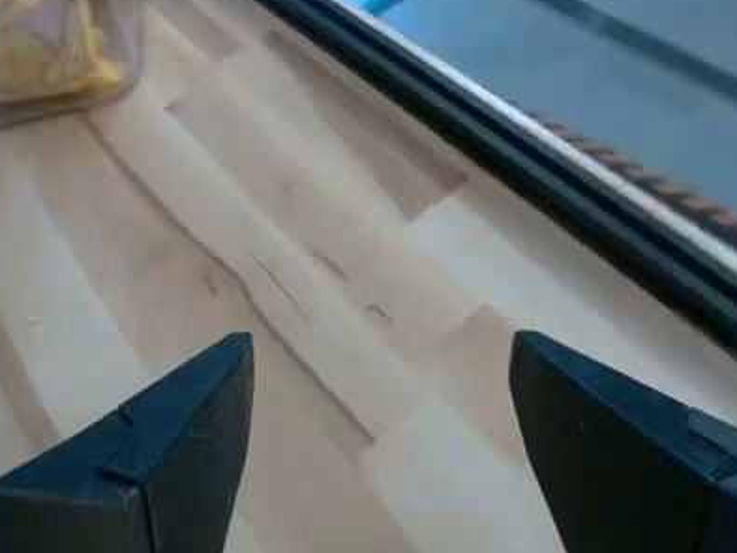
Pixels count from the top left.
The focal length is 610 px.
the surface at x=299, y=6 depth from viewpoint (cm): 37.0
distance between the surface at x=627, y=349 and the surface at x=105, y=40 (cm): 34.9
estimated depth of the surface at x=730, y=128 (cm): 138.0
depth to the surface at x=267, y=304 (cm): 27.7
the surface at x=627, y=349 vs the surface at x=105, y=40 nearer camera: surface at x=627, y=349
